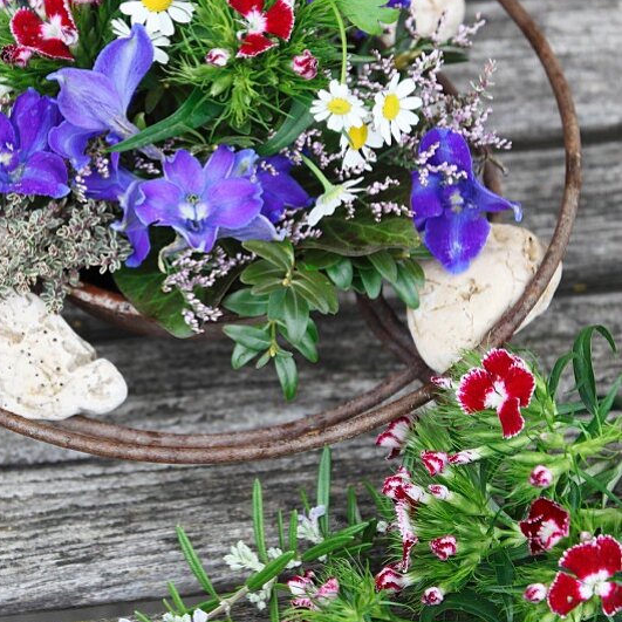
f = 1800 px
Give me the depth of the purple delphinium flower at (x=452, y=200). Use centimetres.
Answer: 60.0 cm
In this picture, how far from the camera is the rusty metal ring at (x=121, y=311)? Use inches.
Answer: 24.2 in
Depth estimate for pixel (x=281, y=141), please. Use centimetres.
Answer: 57.7 cm
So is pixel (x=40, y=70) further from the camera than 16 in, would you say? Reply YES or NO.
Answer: YES
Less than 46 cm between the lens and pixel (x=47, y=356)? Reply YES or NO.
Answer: NO
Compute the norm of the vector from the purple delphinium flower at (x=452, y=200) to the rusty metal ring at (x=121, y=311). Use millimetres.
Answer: 118 mm
